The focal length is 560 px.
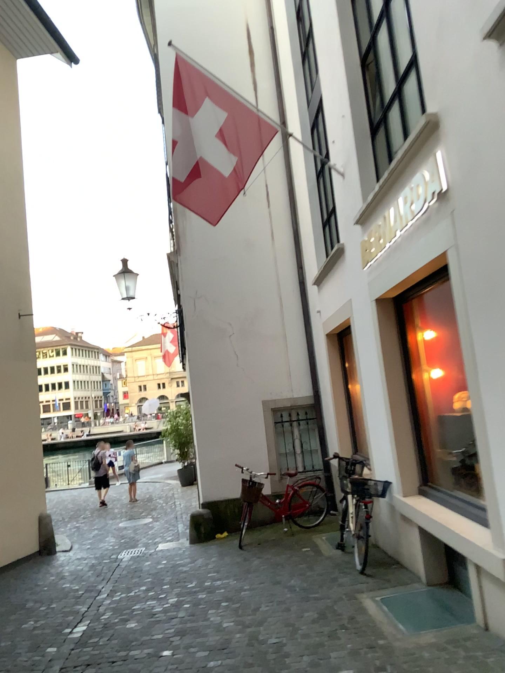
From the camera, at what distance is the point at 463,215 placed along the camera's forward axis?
336 centimetres

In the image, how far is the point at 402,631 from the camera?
3.93m

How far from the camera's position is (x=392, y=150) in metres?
4.93

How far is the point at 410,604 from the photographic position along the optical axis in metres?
4.32

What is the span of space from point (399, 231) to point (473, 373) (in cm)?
141

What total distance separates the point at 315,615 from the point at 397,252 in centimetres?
297

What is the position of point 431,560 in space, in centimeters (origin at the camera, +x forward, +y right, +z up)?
(459, 147, -189)

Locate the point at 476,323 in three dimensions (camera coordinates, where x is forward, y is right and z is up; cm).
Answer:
(339, 136, 4)

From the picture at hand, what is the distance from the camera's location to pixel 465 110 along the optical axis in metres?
3.16

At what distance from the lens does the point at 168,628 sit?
4.69 meters

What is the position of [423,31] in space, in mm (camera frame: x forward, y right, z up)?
(3725, 1144, 1979)

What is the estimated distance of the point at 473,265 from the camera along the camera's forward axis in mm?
3357

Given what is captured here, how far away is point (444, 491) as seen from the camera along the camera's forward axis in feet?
14.7

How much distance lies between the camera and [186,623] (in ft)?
15.5
